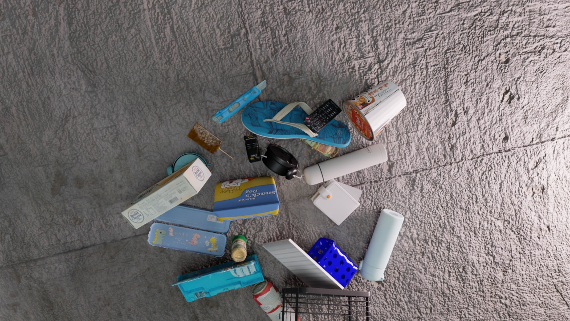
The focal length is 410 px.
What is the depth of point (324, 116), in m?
1.013
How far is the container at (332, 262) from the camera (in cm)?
114.4
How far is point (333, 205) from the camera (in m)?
1.113
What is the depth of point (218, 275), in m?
1.073
